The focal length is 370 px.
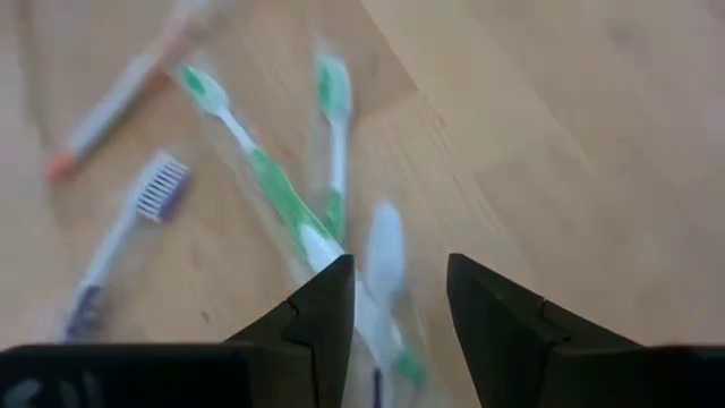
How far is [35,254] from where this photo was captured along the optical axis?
17.5cm

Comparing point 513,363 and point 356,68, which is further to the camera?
point 356,68

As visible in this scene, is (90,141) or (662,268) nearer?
(662,268)

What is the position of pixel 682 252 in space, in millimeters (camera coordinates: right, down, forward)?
(121, 18, 137)

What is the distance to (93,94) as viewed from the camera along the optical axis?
207 millimetres

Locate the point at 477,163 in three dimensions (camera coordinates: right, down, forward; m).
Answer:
(0.050, -0.018, 0.161)

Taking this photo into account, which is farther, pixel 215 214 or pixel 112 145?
pixel 112 145

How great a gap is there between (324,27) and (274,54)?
3.1 centimetres

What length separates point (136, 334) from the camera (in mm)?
154

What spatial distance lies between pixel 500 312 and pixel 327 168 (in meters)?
0.114

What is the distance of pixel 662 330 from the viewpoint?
129 millimetres

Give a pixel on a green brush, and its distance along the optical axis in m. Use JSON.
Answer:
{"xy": [272, 180], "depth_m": 0.171}

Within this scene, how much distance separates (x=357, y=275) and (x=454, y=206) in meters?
0.050

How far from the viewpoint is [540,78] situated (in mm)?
171

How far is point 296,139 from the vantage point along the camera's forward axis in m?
0.178

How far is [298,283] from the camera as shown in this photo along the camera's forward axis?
0.501 feet

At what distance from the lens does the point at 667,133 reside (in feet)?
0.505

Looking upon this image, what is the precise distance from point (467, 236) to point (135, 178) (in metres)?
0.163
